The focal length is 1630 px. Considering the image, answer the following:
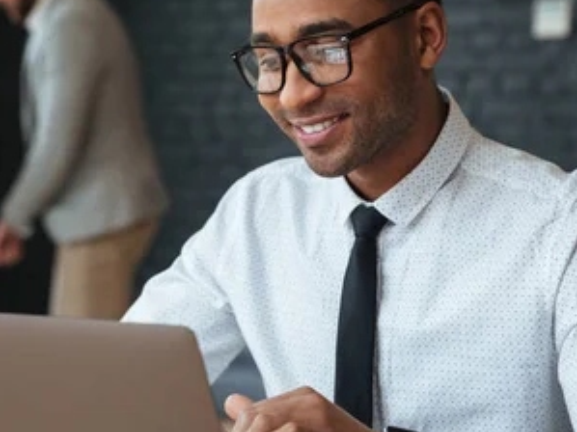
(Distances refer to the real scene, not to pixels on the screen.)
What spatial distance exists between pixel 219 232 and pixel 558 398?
1.58 ft

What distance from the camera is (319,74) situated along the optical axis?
5.87 ft

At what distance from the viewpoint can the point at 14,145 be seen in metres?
7.05

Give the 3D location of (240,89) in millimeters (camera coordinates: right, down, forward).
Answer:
(-187, -490, 6314)

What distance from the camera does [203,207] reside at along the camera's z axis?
642 cm

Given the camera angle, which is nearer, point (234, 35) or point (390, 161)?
point (390, 161)

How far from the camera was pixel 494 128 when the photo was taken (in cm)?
559

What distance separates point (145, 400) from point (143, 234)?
3903 millimetres

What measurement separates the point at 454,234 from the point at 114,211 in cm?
330

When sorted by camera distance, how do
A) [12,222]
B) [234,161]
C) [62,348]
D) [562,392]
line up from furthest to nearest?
[234,161] > [12,222] > [562,392] > [62,348]

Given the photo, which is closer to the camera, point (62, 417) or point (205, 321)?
point (62, 417)

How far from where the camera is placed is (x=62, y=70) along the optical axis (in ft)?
16.0

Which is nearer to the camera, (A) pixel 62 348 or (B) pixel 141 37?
(A) pixel 62 348

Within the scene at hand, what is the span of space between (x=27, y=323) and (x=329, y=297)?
0.62 m

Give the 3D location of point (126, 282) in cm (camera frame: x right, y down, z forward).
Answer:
(-52, 21, 518)

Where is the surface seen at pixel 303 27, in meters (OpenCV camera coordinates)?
(0.02, -0.21, 1.78)

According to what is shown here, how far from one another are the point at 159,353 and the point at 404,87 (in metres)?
0.68

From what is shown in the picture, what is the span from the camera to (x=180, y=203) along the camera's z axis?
6489mm

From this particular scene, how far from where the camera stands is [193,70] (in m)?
6.47

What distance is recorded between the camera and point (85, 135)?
4.97m

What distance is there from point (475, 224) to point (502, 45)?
3839 mm

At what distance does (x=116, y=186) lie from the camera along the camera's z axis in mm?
5025

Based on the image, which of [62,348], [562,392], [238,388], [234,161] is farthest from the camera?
[234,161]
